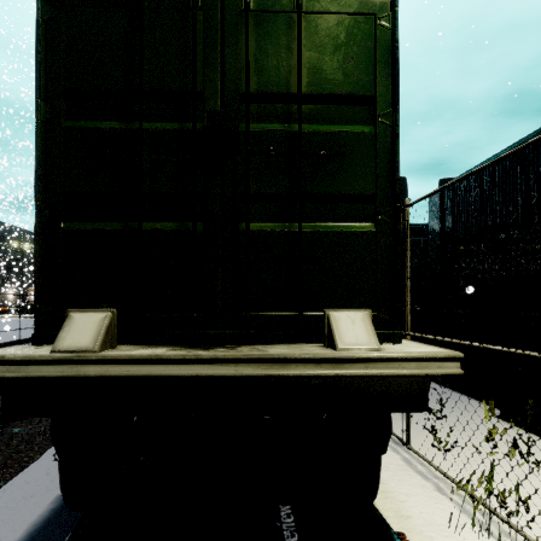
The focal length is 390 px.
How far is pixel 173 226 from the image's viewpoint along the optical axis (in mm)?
2744

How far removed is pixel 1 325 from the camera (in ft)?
111

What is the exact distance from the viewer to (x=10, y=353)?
2214 millimetres

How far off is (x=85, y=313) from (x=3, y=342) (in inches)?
711

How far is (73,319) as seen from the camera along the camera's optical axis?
7.88 feet

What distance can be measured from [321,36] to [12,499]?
4623 millimetres

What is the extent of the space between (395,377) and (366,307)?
2.07 feet

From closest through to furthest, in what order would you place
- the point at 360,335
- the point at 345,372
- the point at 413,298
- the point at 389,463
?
the point at 345,372 < the point at 360,335 < the point at 389,463 < the point at 413,298

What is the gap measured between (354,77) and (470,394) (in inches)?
278

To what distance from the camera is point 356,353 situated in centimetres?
226

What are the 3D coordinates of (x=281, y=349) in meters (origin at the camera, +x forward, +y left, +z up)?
(2.41, -0.07, -0.51)

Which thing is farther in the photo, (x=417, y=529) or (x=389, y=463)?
(x=389, y=463)

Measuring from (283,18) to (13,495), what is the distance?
461 cm

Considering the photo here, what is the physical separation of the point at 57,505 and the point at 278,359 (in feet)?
8.27

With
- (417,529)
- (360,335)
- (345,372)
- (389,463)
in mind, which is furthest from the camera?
(389,463)

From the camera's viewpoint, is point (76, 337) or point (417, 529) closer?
point (76, 337)

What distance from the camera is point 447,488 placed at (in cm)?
365

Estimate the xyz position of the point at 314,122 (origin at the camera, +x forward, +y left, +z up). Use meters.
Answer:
(2.89, -0.32, 1.05)

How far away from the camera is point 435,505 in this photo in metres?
3.19

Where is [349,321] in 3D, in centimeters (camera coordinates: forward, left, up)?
(250, -51, -35)

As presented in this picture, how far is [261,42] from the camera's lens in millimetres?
2888

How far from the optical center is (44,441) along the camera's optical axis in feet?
15.8

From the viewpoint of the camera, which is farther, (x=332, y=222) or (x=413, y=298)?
(x=413, y=298)
